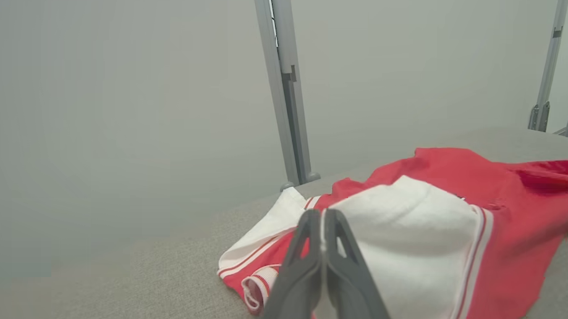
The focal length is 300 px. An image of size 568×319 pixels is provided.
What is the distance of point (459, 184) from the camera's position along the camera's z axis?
0.33 metres

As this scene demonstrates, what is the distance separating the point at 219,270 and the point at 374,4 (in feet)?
2.20

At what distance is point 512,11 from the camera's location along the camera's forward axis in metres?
0.84

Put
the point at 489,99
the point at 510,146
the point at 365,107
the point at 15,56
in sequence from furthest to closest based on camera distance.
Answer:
1. the point at 489,99
2. the point at 365,107
3. the point at 15,56
4. the point at 510,146

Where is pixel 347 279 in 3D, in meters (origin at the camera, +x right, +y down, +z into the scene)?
(0.015, 0.029, 0.069)

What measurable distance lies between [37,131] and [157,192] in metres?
0.21

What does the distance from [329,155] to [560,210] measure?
0.56 metres

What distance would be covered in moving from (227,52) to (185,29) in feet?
0.26

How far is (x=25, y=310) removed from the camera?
0.29m

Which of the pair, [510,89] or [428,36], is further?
[510,89]

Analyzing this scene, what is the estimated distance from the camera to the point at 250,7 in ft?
2.01

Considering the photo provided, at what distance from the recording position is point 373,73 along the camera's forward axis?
2.440 feet

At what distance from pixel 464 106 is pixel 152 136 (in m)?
0.85

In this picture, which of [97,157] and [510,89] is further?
[510,89]

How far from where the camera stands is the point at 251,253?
28.1cm

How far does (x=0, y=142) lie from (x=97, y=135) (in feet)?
0.44

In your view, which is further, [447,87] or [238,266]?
[447,87]

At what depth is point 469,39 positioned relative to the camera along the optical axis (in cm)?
81.4

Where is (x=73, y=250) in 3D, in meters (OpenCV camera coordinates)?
(-0.396, 0.173, 0.603)

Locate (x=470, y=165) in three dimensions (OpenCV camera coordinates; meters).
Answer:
(0.238, 0.006, 0.358)

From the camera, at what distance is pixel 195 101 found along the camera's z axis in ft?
2.03

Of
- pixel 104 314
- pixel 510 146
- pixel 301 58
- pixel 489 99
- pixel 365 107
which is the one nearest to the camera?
pixel 104 314

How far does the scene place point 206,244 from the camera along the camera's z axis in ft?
1.10
